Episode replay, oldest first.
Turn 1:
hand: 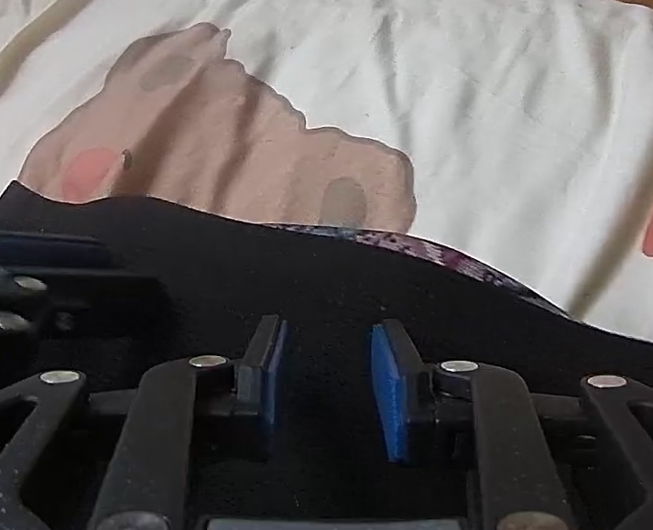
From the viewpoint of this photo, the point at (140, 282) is 176 mm away.
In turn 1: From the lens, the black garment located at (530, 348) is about 153 mm away.
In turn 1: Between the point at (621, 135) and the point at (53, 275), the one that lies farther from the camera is the point at (621, 135).
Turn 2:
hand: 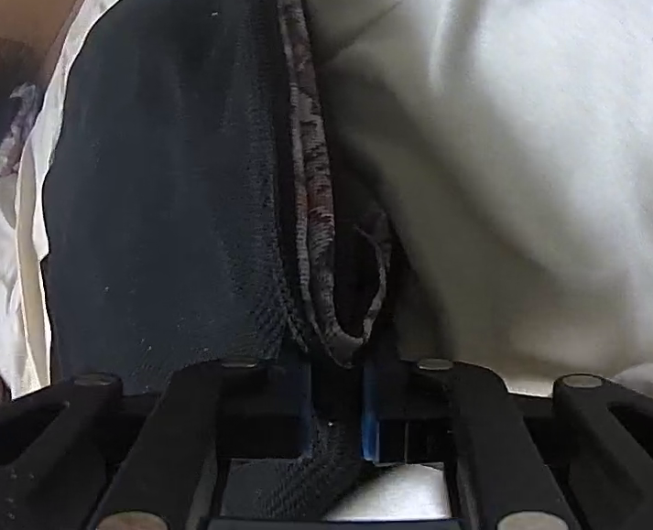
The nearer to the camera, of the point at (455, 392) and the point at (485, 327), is the point at (455, 392).
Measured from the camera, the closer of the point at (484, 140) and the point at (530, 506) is the point at (530, 506).
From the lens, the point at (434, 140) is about 163 mm away.
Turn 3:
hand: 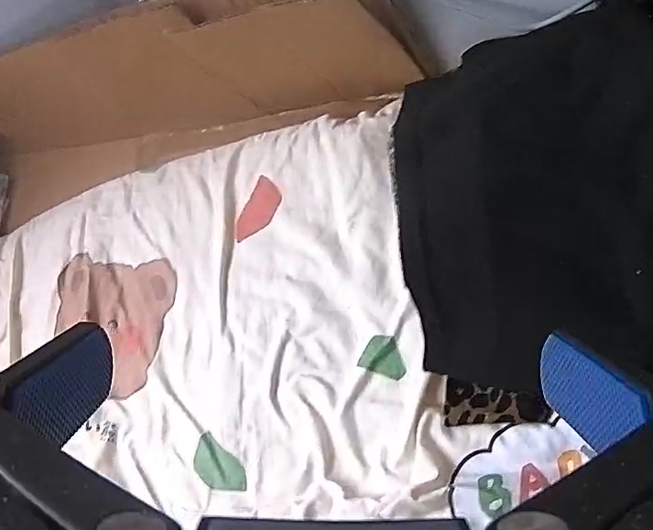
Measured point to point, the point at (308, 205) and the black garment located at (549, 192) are 290 mm apart.
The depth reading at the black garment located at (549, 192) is 533 mm.
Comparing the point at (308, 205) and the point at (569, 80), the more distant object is the point at (308, 205).
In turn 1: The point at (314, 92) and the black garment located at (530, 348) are 191 mm apart.
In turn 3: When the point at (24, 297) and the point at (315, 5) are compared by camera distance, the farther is the point at (24, 297).
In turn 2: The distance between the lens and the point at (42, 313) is 557 mm.
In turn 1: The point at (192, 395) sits 89 mm from the camera.
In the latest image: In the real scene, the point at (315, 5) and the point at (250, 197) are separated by 258 mm, point to point.
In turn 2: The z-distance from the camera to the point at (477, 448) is 76 mm.
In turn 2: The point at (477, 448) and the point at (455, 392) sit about 18 mm from each other.
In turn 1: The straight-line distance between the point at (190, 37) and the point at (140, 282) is 219 mm.
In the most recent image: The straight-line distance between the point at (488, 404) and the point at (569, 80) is 289 mm.
